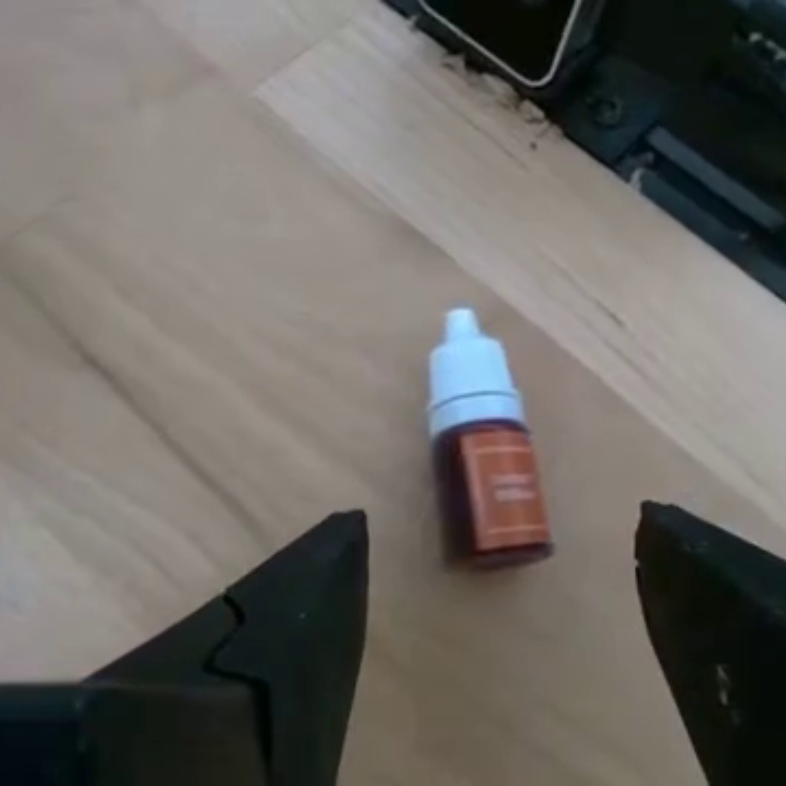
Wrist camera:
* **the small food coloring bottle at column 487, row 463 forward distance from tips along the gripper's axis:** 0.012 meters
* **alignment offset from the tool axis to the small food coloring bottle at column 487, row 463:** 0.001 meters to the left, then 0.004 meters up
